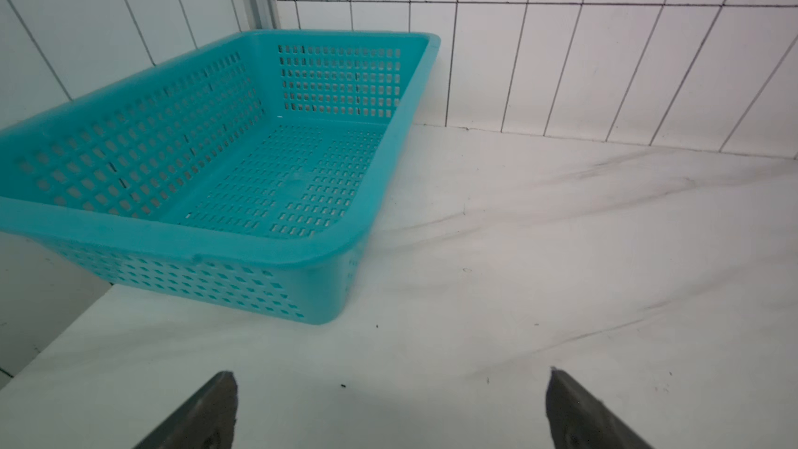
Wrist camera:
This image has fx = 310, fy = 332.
claw tip to the empty teal perforated basket seen at (x=211, y=235) distance (cm) = 8.3
